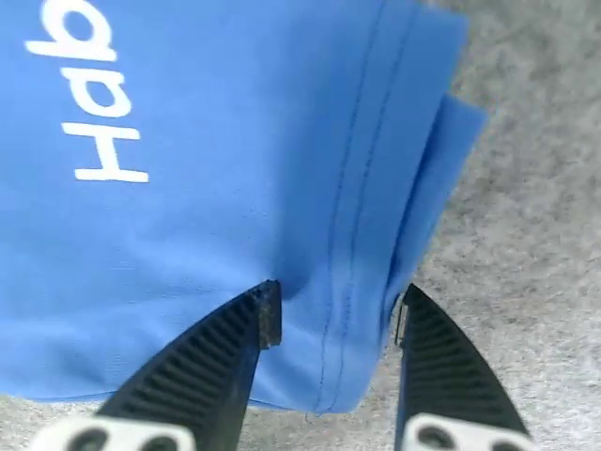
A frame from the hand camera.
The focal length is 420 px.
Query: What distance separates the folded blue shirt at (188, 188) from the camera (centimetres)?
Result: The camera is 13.4 cm from the folded blue shirt at (188, 188).
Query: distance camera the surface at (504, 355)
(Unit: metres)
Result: The surface at (504, 355) sits about 0.179 m away.
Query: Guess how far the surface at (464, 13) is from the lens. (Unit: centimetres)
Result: About 10.7 cm.
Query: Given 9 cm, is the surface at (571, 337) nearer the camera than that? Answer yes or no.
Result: no
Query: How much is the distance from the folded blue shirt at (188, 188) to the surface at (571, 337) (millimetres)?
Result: I'd say 158 mm.
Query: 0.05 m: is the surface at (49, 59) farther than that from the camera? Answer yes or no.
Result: yes
